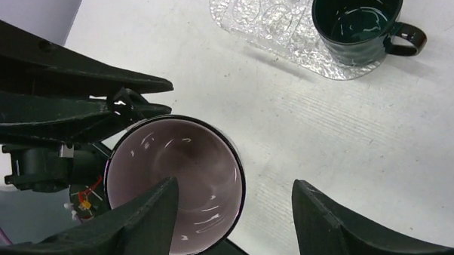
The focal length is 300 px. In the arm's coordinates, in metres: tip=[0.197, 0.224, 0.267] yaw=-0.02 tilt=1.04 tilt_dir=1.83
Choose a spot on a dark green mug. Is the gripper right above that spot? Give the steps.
Dark green mug: at (357, 4)
Where the gripper would land: (325, 181)
Gap right in the picture ~ 0.052 m
Gap up in the picture ~ 0.218 m
Picture right, in the arm's axes = (cos(yaw), sin(yaw)) = (cos(-0.02), sin(-0.02)) = (1.000, -0.020)
Picture up, in the arm's axes = (-sin(yaw), cos(yaw)) = (0.020, 1.000)
Move = gap right * picture right + gap up * picture up = 0.052 * (1.000, -0.020) + 0.218 * (0.020, 1.000) = (0.056, 0.217) m
New position = tip + move = (0.197, 0.224) + (0.056, 0.217) = (0.253, 0.441) m
Length of the move = sqrt(0.056**2 + 0.217**2) = 0.224 m
Lined up (within 0.02 m)? 0.224 >= 0.02, so no
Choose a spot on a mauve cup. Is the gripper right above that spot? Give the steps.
Mauve cup: at (163, 147)
Where the gripper would land: (325, 181)
Gap right in the picture ~ -0.067 m
Gap up in the picture ~ 0.025 m
Picture right, in the arm's axes = (cos(yaw), sin(yaw)) = (cos(-0.02), sin(-0.02)) = (1.000, -0.020)
Picture up, in the arm's axes = (-sin(yaw), cos(yaw)) = (0.020, 1.000)
Move = gap right * picture right + gap up * picture up = -0.067 * (1.000, -0.020) + 0.025 * (0.020, 1.000) = (-0.067, 0.026) m
New position = tip + move = (0.197, 0.224) + (-0.067, 0.026) = (0.130, 0.250) m
Length of the move = sqrt((-0.067)**2 + 0.026**2) = 0.072 m
Lined up (within 0.02 m)? 0.072 >= 0.02, so no
